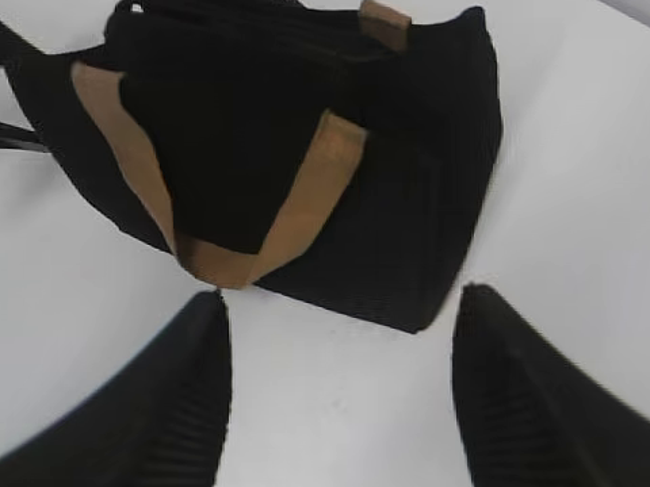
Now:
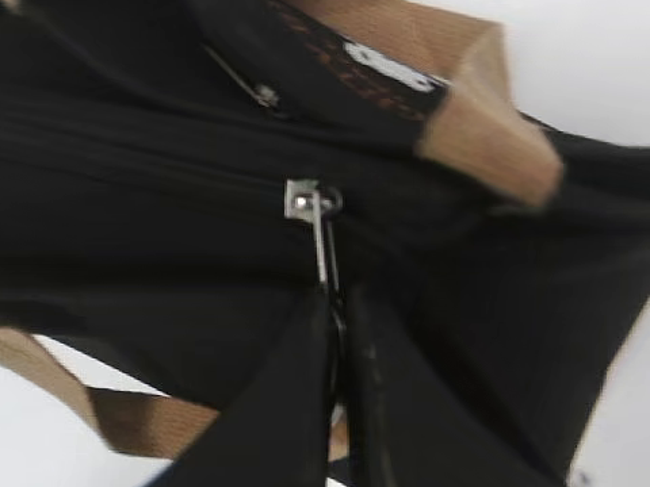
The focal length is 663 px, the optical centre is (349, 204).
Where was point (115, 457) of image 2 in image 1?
[141, 309]
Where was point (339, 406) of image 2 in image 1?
on the gripper
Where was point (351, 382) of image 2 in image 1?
on the gripper
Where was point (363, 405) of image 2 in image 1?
on the gripper
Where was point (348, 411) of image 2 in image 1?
on the gripper
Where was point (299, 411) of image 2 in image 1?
on the gripper
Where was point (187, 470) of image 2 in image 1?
on the gripper
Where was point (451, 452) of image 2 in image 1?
on the gripper
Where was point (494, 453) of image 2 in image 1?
on the gripper
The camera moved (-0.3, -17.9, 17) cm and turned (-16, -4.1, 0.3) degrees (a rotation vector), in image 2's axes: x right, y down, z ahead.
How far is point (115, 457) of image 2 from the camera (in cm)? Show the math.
Same point in image 1: (141, 309)
Lens distortion: small
Without the rotation = (141, 309) rotated by (16, 4.1, -0.3) degrees = (193, 123)
Shift in y = 123 − 457 = -334 px
Pixels from centre = 123 − 204 = -81 px
Depth = (focal length × move down − pixels from centre × move ahead) ÷ shift = (663 × (-17.9) − (-81) × 17) ÷ (-334) = (-11867.7 − (-1377)) ÷ (-334) = -10490.7 ÷ (-334) = 31.4 cm
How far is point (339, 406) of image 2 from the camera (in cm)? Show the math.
Same point in image 1: it moves with the camera, so can't triangulate
Estimated depth ≈ 11.3 cm
